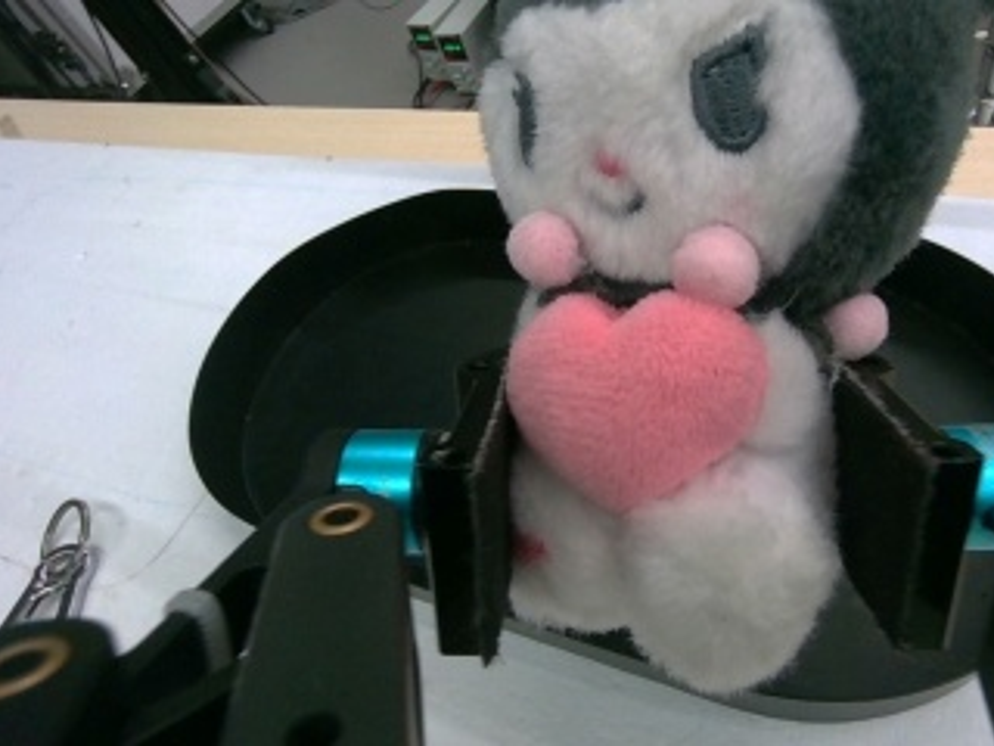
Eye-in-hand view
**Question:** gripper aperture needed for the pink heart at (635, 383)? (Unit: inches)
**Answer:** Approximately 1.0 inches.

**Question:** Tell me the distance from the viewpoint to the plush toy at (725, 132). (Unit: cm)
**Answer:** About 7.5 centimeters from the camera.

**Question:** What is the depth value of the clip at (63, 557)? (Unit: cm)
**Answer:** It's about 25.1 centimeters away.

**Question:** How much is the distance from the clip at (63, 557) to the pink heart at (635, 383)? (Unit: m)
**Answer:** I get 0.279 meters.

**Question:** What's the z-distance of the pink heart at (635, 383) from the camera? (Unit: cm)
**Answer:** Maybe 7.3 centimeters.

